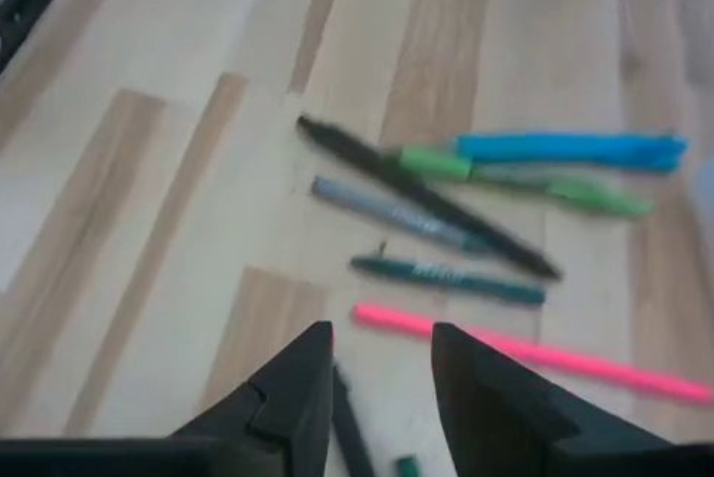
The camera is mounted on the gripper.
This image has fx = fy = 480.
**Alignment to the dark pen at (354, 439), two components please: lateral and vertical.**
4 millimeters to the left, 74 millimeters down

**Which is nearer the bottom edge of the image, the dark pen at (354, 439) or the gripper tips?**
the dark pen at (354, 439)

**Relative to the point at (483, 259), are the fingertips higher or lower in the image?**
lower

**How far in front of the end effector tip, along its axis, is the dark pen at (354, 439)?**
53 millimeters

